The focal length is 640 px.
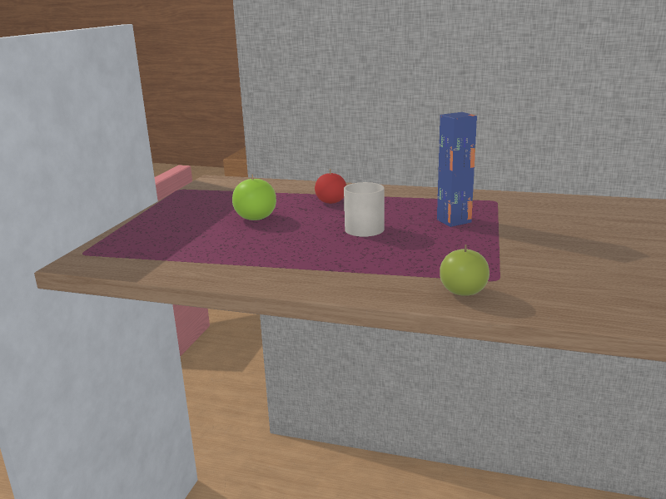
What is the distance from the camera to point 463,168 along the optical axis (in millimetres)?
1088

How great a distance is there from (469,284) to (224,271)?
371mm

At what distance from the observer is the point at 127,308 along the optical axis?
148.6 cm

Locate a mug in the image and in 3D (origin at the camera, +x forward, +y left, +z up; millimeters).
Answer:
(364, 209), at (1071, -52, 68)

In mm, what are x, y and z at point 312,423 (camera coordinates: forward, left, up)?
(2024, 65, -552)

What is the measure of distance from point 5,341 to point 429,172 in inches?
40.00

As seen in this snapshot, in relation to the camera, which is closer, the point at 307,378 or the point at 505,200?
the point at 505,200

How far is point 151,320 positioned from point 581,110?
1138 millimetres

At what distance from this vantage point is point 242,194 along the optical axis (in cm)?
114.5

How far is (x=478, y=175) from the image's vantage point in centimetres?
157.7

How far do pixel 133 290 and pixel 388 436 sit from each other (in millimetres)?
1220

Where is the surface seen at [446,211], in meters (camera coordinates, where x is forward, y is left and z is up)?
(1.119, -0.199, 0.066)

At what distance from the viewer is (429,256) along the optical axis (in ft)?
3.283

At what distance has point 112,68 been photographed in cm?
136.2

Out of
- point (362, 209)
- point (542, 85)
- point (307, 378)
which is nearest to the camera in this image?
point (362, 209)

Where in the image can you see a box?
[456,168]

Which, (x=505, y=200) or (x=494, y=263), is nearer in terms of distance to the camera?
(x=494, y=263)

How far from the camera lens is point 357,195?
3.491 feet

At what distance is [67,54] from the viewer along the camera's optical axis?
4.029 ft
